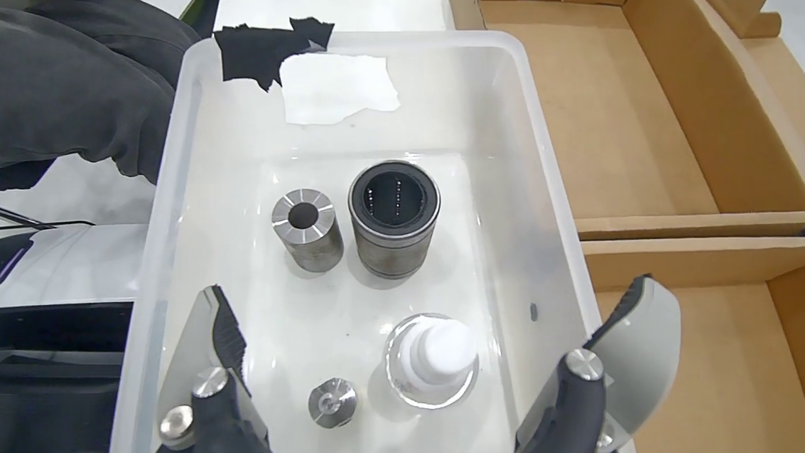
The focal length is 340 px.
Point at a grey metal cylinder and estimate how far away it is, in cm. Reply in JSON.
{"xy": [305, 224], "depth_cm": 21.6}
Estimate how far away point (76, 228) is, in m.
0.487
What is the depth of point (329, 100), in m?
0.232
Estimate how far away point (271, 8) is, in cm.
34.8
